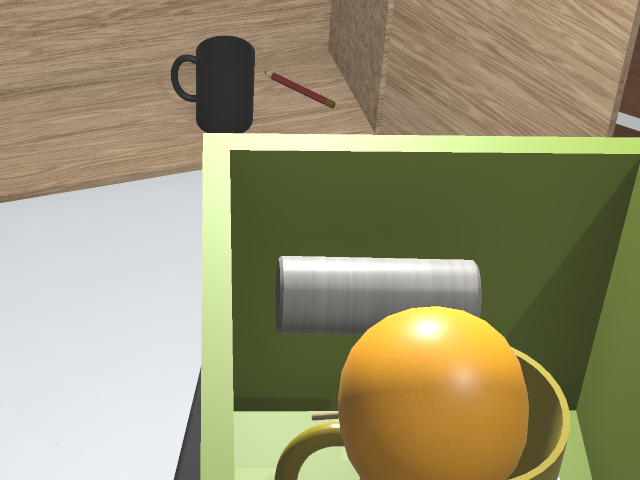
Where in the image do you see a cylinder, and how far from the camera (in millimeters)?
[367,291], 619 millimeters

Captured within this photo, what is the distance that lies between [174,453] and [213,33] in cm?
71.3

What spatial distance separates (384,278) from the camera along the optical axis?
622 millimetres

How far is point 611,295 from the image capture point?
27.28 inches

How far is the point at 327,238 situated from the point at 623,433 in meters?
0.159

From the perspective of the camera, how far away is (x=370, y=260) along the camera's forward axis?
2.065 ft

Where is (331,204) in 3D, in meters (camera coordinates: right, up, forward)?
(0.005, 0.016, 0.655)

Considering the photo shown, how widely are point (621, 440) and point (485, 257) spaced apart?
0.102 m

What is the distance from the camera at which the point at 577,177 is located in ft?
2.140

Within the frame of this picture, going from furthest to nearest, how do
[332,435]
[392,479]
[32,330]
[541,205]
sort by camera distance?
[32,330]
[541,205]
[332,435]
[392,479]

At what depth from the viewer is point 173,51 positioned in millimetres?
2136

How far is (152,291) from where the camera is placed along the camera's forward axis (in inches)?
72.76

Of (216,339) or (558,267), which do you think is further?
(558,267)

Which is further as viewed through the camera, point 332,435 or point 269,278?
point 269,278

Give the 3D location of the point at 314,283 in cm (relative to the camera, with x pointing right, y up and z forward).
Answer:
(-0.2, -1.8, 61.8)

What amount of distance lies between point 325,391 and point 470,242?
11.7 cm

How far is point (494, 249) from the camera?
67.9cm

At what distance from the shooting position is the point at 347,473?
0.720m
